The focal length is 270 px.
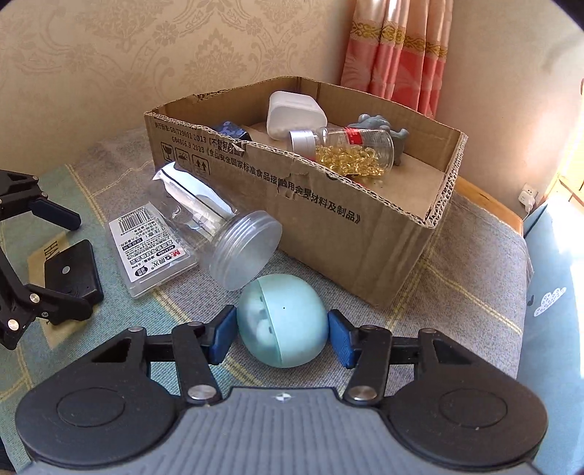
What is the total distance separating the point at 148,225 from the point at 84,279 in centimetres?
6.8

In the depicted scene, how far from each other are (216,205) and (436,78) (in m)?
1.157

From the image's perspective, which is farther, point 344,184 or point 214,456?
point 344,184

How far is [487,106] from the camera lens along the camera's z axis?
82.7 centimetres

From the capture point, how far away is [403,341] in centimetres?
8.9

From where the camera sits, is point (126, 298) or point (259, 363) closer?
point (259, 363)

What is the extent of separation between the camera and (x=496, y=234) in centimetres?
24.3

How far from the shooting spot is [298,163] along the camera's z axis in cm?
13.8

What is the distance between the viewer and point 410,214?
0.117m

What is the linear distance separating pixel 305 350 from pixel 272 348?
1.5 cm

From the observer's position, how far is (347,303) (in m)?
0.176

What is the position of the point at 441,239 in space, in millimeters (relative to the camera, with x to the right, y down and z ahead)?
(151, -10, 226)

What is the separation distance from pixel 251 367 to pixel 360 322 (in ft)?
0.244

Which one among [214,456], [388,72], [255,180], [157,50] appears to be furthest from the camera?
[388,72]

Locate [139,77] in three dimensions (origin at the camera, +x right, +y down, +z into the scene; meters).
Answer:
(-0.224, -0.272, 0.321)

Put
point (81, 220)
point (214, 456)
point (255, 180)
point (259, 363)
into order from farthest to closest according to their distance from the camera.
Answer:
point (81, 220) > point (255, 180) > point (259, 363) > point (214, 456)

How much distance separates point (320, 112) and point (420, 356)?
26.3cm

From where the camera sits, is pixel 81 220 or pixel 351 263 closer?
pixel 351 263

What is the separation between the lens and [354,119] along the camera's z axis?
0.333 meters

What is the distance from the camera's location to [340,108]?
33.5cm

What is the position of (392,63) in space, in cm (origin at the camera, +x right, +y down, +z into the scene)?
(32.7, -55.4, 61.7)

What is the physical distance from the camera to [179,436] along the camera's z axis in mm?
41

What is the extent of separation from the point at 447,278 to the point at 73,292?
292 mm
